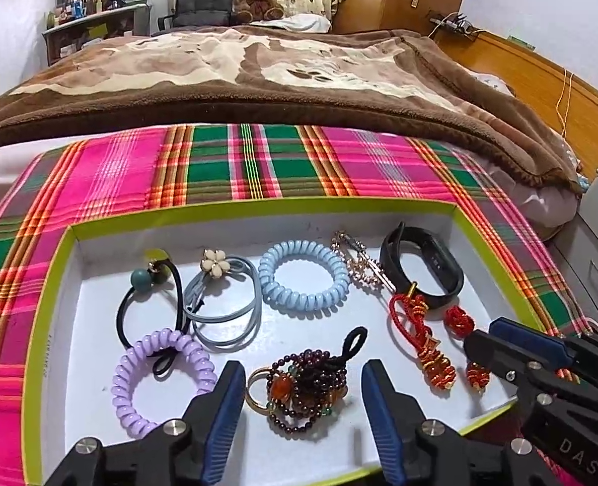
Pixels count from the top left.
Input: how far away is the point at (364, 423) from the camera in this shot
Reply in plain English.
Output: The distance between the lens and the point at (364, 423) is 12.9 cm.
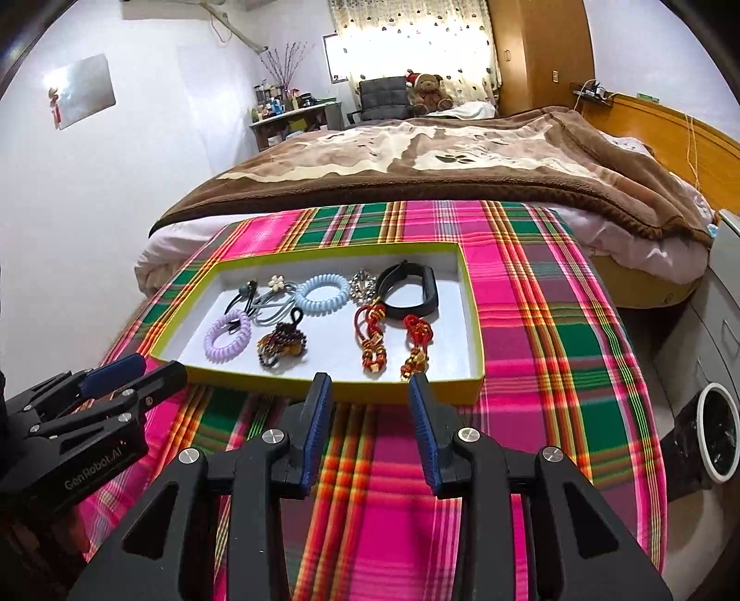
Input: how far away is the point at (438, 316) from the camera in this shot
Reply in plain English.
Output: The distance between the lens and the point at (438, 316) is 23.4 cm.
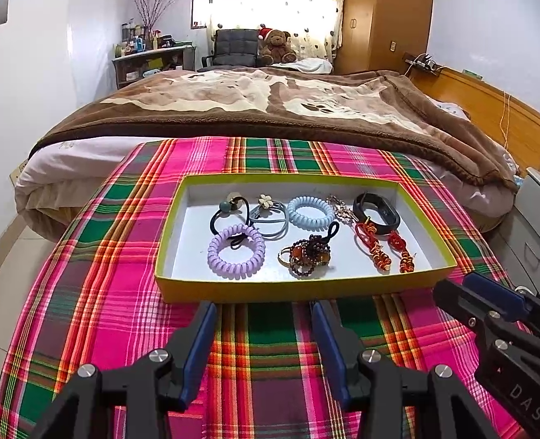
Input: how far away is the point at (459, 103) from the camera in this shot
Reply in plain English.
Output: The distance between the lens and the point at (459, 103) is 120.4 cm.
